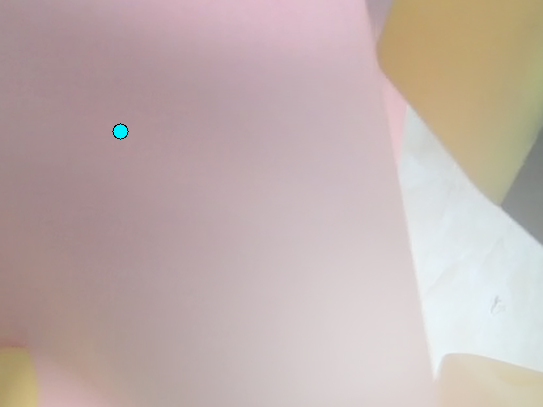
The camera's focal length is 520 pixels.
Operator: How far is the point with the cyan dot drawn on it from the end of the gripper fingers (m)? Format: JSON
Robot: {"estimate_m": 0.049}
